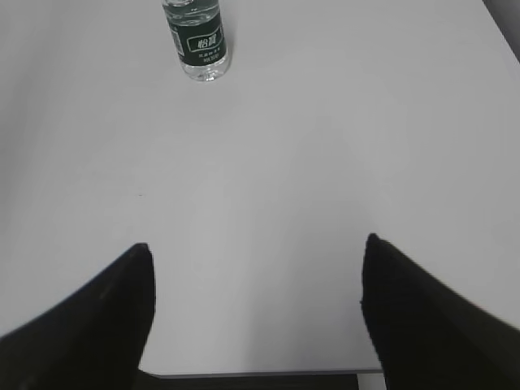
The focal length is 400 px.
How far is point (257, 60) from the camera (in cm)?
50.9
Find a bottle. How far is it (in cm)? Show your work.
Pixel: (193, 19)
Opposite edges: (175, 42), (223, 33)
Size in pixels = sqrt((223 - 175)^2 + (42 - 33)^2) = 49 px
True size: about 5.5 cm
Depth = focal length * true size / size in pixels = 400 * 5.5 / 49 = 44.9 cm
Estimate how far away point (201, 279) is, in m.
0.347
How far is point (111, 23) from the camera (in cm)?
57.1
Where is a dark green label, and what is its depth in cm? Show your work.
Pixel: (199, 44)
Opposite edges: (176, 46), (223, 36)
Size in pixels = sqrt((223 - 176)^2 + (46 - 36)^2) = 48 px
True size: about 5.5 cm
Depth = focal length * true size / size in pixels = 400 * 5.5 / 48 = 45.8 cm
